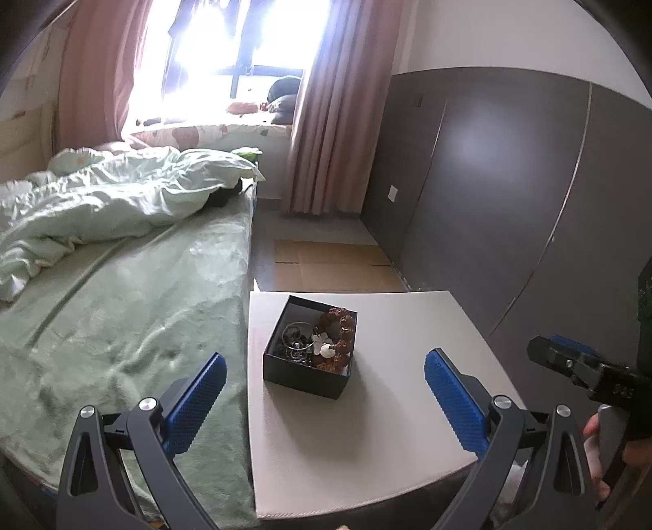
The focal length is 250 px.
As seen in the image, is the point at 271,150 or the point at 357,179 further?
the point at 357,179

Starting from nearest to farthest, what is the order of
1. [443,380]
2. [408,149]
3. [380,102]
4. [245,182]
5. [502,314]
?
[443,380]
[502,314]
[245,182]
[408,149]
[380,102]

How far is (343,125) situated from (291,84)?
0.604 m

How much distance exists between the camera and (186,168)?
71.5cm

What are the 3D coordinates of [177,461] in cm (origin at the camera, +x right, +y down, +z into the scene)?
(-17.1, 20.8, 19.1)

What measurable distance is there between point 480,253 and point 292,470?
93.3cm

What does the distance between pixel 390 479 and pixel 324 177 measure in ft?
5.535

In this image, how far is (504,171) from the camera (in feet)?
2.202

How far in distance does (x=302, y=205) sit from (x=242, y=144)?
0.631 m

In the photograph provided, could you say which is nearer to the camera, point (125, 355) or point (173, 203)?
point (125, 355)

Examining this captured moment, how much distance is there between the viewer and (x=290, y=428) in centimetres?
26.3

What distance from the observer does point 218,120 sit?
4.864ft

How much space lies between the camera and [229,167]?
2.419ft

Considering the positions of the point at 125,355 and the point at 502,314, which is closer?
the point at 125,355

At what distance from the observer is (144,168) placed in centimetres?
83.5

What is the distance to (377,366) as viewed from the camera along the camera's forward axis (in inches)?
14.32

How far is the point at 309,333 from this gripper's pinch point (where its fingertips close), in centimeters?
24.3

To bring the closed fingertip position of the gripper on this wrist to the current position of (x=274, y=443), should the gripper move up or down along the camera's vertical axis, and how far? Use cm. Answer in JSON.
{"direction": "down", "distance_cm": 15.6}

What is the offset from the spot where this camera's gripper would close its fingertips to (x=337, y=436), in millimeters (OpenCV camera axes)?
(14, 158, 133)

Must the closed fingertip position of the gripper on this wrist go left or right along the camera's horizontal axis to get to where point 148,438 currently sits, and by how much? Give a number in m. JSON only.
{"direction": "left", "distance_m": 0.050}

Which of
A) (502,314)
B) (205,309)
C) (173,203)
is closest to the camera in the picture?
(205,309)

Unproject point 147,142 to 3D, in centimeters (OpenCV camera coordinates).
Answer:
(-129.0, -99.0, 125.5)

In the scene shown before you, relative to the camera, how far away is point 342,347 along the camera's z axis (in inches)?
11.94

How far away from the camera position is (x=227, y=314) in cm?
39.9

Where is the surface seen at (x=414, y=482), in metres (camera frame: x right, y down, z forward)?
(0.107, 0.246, 0.215)

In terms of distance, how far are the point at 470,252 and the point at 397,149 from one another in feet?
2.834

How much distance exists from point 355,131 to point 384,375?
5.336ft
